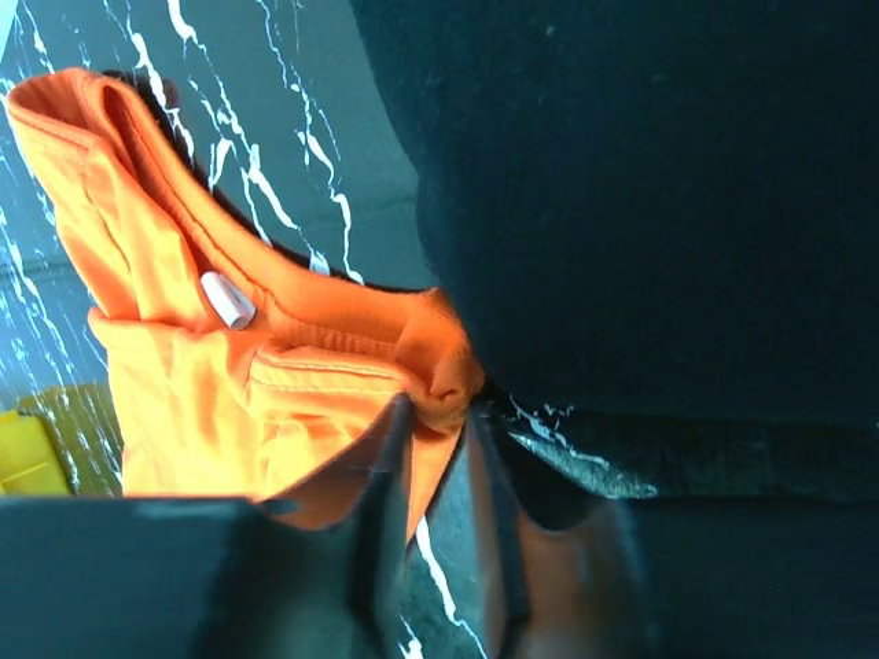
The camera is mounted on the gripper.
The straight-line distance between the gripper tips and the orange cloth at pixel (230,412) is 11.3 cm.
